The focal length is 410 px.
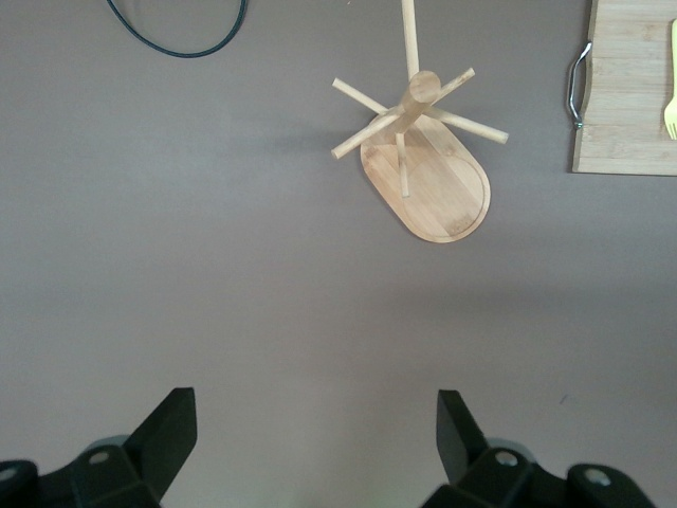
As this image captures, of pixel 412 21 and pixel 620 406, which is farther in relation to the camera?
pixel 620 406

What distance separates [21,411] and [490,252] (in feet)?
2.667

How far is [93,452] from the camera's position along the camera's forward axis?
0.105 metres

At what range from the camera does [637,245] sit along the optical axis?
0.616 meters

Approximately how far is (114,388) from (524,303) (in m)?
0.678

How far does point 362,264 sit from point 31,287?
0.531 m

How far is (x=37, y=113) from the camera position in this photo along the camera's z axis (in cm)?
60.8

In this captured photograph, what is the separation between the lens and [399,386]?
663mm

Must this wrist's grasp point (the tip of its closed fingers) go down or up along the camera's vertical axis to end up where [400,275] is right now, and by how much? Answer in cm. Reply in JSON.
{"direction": "up", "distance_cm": 3.6}

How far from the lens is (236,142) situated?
23.94 inches

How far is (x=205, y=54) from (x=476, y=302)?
1.794ft

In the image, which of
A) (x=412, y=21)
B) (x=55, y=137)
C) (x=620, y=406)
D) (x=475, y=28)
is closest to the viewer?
(x=412, y=21)

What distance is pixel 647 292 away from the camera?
2.056ft

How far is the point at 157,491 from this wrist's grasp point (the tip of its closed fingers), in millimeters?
86

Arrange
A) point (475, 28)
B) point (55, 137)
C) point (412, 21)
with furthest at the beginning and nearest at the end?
point (55, 137)
point (475, 28)
point (412, 21)

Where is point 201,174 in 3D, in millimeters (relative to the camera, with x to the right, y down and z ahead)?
(-212, -128, 617)

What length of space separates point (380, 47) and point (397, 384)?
51.3cm

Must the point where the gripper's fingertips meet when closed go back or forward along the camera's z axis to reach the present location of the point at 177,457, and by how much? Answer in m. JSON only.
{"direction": "back", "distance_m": 0.029}

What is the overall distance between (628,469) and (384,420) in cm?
41.3

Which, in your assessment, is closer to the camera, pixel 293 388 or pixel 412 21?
pixel 412 21

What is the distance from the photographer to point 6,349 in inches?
26.31

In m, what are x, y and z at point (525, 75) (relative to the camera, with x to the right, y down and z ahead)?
(0.262, -0.262, 0.582)

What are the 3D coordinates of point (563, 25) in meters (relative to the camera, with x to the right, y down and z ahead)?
(0.311, -0.327, 0.570)

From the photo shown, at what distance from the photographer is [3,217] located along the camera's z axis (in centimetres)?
63.4

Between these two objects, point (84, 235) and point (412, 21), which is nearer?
point (412, 21)

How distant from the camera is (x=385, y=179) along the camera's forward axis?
602mm

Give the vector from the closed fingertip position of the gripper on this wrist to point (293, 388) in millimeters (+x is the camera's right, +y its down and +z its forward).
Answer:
(-69, 150, 504)
